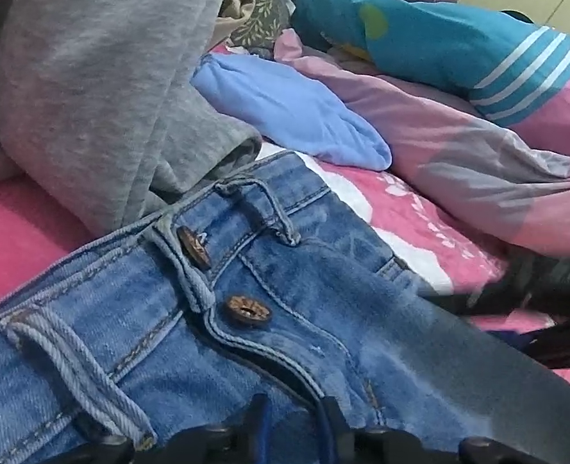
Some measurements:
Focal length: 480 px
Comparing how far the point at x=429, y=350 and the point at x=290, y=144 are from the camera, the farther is the point at x=290, y=144.
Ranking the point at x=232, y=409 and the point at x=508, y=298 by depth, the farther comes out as the point at x=508, y=298.
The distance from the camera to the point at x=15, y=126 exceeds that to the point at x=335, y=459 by 6.6 cm.
